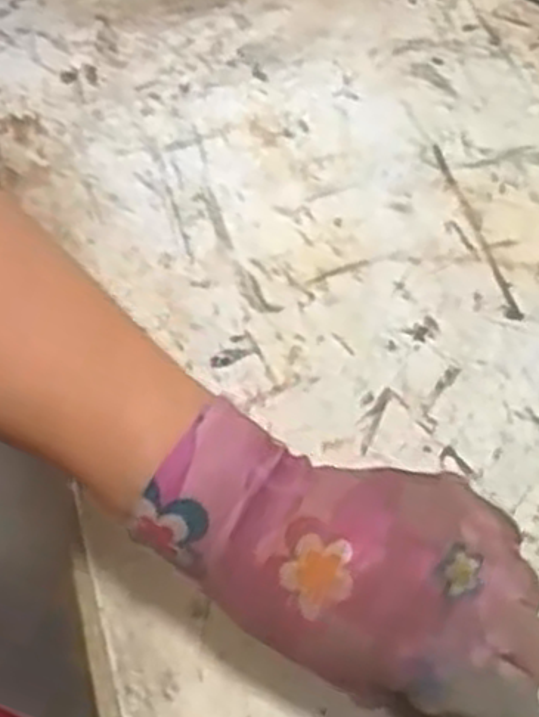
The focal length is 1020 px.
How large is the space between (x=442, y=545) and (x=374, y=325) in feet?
0.586

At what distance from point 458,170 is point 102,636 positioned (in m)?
0.292

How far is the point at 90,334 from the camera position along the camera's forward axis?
35.4 cm

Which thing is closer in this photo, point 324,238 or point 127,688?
point 127,688

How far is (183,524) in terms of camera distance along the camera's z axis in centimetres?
33.8

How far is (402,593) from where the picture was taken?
314 mm

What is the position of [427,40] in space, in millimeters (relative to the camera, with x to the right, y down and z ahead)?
(92, -186, 592)

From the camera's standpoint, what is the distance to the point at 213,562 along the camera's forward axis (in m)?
0.341

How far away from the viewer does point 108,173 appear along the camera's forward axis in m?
0.562

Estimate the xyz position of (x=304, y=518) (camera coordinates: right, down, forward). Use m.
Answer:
(0.012, 0.053, 0.335)

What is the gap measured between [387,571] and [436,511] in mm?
31

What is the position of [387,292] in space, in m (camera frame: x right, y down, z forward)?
(0.058, -0.032, 0.496)

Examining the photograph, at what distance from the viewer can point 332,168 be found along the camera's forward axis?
21.53 inches

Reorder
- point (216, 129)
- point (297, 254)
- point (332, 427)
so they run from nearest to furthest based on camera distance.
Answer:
point (332, 427) → point (297, 254) → point (216, 129)

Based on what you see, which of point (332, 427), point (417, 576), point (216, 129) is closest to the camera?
point (417, 576)

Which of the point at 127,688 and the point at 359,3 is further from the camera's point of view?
the point at 359,3

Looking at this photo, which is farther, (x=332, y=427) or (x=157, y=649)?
(x=332, y=427)

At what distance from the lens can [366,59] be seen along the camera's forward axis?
0.590 metres

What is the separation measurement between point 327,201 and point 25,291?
0.219 metres

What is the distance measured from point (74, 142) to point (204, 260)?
4.64 inches

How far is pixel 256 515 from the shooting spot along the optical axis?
0.336 m

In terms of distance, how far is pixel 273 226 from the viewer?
0.527m

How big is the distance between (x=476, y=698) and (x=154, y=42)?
0.443m
